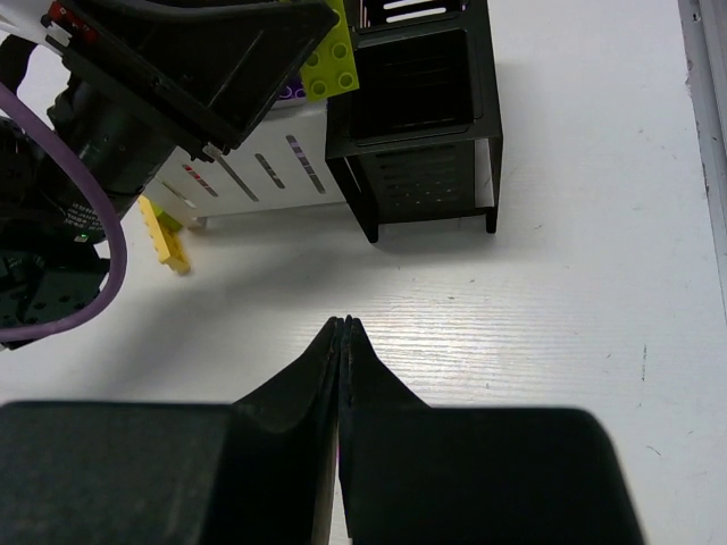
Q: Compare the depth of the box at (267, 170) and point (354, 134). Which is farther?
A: The box at (267, 170)
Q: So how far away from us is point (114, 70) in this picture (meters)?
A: 0.205 meters
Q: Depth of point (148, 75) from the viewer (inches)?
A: 8.1 inches
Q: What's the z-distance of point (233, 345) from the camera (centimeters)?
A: 39.1 centimeters
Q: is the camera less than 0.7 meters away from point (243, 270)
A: Yes
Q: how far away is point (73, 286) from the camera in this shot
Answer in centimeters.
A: 27.7 centimeters
